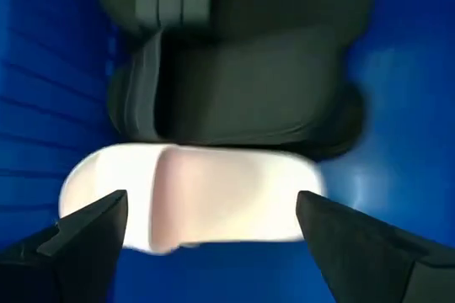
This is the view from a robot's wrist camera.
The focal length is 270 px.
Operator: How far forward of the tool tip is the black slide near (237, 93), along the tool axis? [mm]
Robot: 157
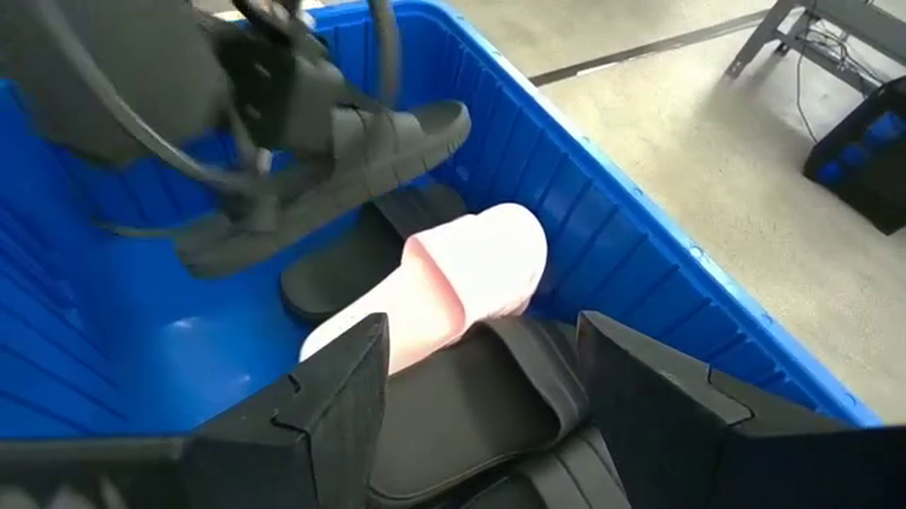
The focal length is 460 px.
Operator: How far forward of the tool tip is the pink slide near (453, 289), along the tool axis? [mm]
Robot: 249
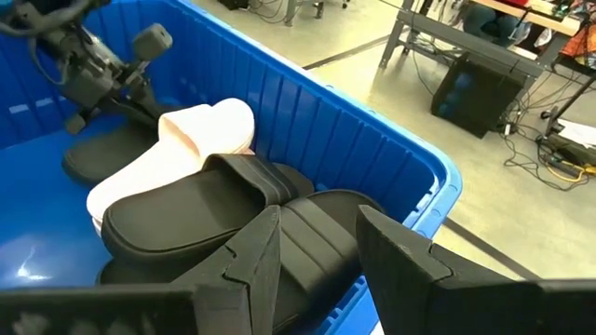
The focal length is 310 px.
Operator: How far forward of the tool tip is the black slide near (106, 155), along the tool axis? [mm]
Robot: 316
